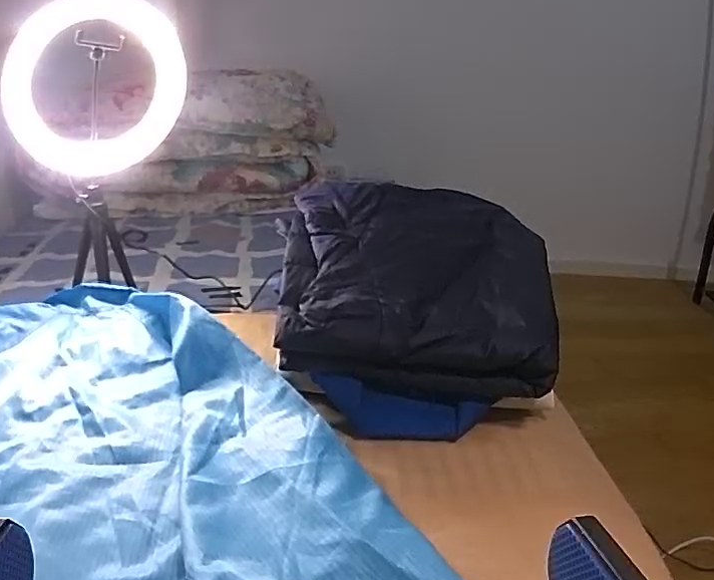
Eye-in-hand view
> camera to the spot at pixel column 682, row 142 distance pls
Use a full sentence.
Along the camera's viewing axis, the spot at pixel column 682, row 142 is 207.3 centimetres out.
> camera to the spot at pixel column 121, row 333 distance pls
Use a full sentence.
Along the camera's viewing axis, the spot at pixel column 121, row 333 is 77.8 centimetres out.
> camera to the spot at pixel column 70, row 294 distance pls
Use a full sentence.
Along the camera's viewing axis, the spot at pixel column 70, row 294 is 85.6 centimetres out.
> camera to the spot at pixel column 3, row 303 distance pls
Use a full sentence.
Along the camera's viewing axis, the spot at pixel column 3, row 303 is 94.3 centimetres out.
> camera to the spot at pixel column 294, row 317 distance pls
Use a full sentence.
Along the camera's viewing axis, the spot at pixel column 294, row 317 is 64.6 centimetres out.
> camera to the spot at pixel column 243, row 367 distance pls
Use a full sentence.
Along the camera's viewing axis, the spot at pixel column 243, row 367 is 70.2 centimetres out.
